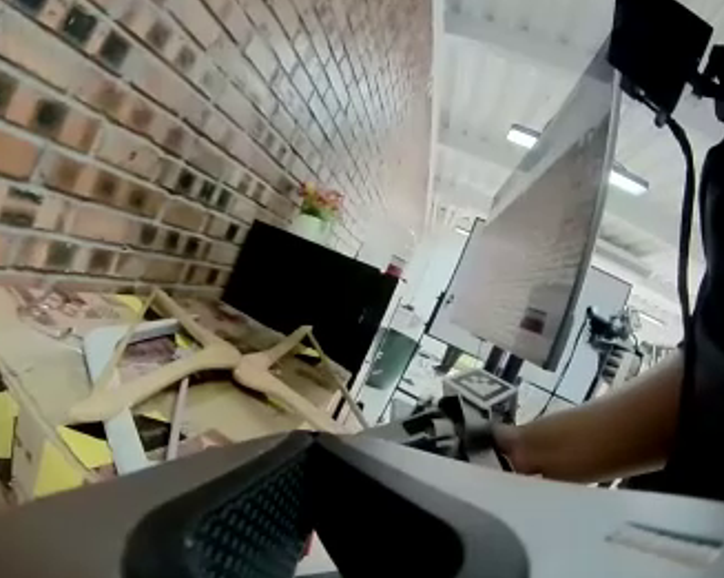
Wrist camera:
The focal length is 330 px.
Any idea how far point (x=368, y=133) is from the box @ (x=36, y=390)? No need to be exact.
1.4 meters.
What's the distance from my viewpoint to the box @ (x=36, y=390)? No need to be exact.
0.2 meters.
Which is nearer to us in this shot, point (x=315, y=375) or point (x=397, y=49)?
Point (x=315, y=375).
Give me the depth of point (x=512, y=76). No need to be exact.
2.3 meters.
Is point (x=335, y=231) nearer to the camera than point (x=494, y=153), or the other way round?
Point (x=335, y=231).
